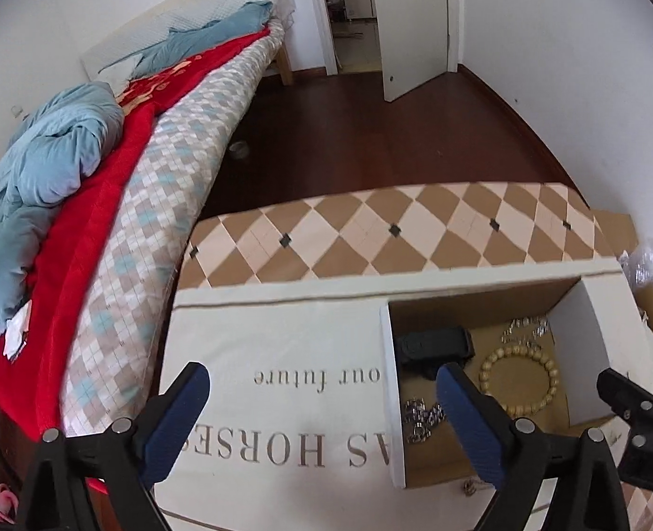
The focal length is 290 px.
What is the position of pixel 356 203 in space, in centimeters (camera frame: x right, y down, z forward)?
(3.5, -7.4, 33.6)

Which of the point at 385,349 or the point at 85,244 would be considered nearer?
the point at 385,349

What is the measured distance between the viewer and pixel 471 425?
7.4cm

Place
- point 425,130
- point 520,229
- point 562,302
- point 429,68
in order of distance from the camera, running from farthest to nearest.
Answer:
1. point 429,68
2. point 425,130
3. point 520,229
4. point 562,302

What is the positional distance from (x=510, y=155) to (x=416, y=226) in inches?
43.94

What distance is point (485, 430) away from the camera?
2.60 inches

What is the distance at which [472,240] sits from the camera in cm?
28.6

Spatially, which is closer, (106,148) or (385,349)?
(385,349)

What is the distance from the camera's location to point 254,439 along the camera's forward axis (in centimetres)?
20.9

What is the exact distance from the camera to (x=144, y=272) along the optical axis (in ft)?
1.121

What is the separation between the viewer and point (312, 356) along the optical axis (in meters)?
0.245

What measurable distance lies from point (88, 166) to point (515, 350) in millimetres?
726

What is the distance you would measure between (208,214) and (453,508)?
1.138 m

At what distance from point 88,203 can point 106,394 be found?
345 millimetres

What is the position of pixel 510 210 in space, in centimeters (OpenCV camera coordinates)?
(22.7, -7.1, 30.1)

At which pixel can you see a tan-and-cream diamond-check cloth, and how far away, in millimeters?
[366,240], 305 millimeters

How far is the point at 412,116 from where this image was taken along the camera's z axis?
1257 millimetres

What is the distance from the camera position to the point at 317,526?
0.524 ft
